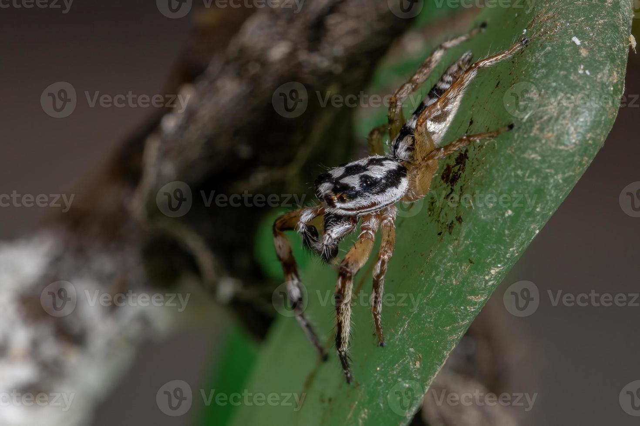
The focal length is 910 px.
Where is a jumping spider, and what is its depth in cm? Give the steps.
Position in the image: (381, 190)
Endpoints: (299, 320), (483, 24)
Apparent span = sqrt((483 - 299)**2 + (320 - 24)**2) = 349 px
Actual span ~ 1.4 cm
Distance from the camera = focal length * actual span / apparent span = 910 * 1.4 / 349 = 3.7 cm
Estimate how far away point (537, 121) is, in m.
0.027
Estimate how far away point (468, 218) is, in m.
0.027
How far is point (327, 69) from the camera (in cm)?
4.0
